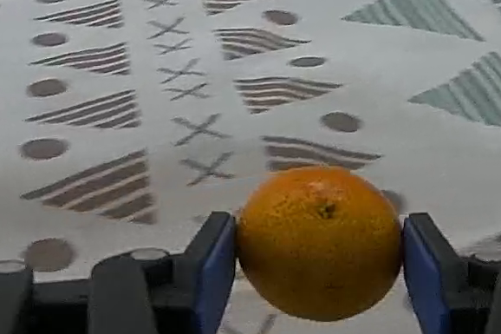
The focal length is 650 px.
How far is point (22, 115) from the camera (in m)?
0.25
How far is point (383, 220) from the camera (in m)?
0.15
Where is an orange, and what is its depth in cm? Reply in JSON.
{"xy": [317, 232], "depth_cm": 14.3}
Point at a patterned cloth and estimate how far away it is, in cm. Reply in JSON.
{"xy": [48, 92], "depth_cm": 27.0}
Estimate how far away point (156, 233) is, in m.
0.22
